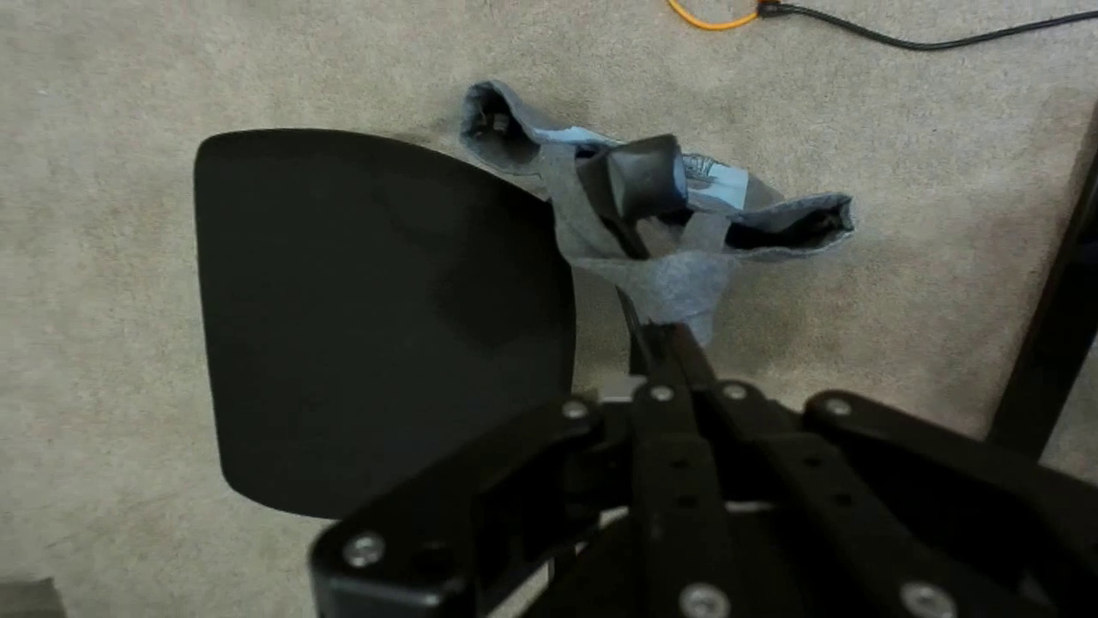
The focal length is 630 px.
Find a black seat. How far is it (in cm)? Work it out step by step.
Location: (378, 317)
Edge pixels: (204, 331), (574, 303)
Size in pixels = sqrt((574 - 204)^2 + (331 - 303)^2) = 371 px
Physical size: about 42.5 cm
Depth = focal length * physical size / size in pixels = 630 * 42.5 / 371 = 72.2 cm
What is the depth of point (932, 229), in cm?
100.9
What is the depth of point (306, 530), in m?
1.353
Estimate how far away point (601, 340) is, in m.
1.148
